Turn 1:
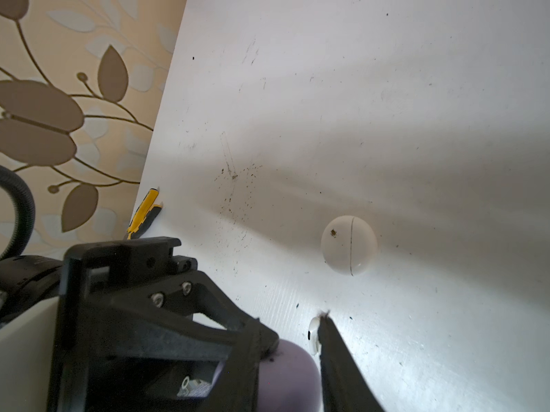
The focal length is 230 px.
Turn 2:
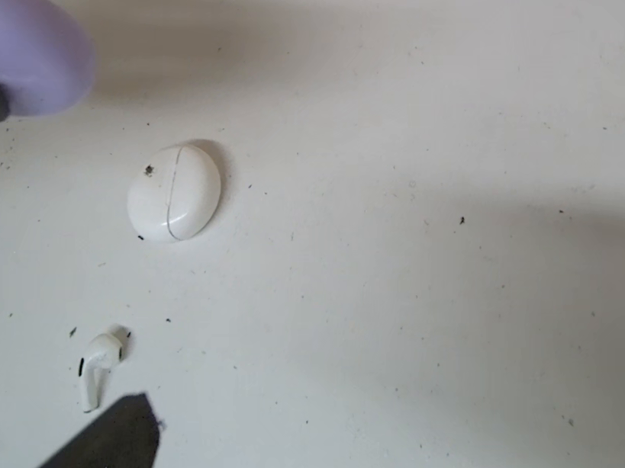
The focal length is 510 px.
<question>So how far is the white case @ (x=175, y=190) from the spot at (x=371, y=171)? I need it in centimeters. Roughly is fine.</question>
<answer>My estimate is 10 centimetres.</answer>
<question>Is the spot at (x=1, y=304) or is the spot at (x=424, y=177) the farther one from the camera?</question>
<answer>That's the spot at (x=1, y=304).</answer>
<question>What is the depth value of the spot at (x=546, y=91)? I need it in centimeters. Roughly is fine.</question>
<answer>Its depth is about 22 centimetres.</answer>
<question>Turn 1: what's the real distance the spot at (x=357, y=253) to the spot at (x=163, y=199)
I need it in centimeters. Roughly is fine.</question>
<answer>That's roughly 41 centimetres.</answer>
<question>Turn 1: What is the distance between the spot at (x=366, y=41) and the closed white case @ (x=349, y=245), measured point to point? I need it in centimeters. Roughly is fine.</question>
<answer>Straight line: 20 centimetres.</answer>
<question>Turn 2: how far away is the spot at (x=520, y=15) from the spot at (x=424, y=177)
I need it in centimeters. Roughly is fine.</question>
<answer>roughly 10 centimetres</answer>
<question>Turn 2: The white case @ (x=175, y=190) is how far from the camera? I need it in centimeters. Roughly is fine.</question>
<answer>28 centimetres from the camera.</answer>
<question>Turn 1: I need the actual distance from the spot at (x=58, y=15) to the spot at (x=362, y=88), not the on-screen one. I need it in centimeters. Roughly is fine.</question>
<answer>Around 61 centimetres.</answer>
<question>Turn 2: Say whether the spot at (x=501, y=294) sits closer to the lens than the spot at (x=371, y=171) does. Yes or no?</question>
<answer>yes</answer>
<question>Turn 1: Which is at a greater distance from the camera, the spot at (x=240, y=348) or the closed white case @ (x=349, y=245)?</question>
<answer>It would be the closed white case @ (x=349, y=245).</answer>
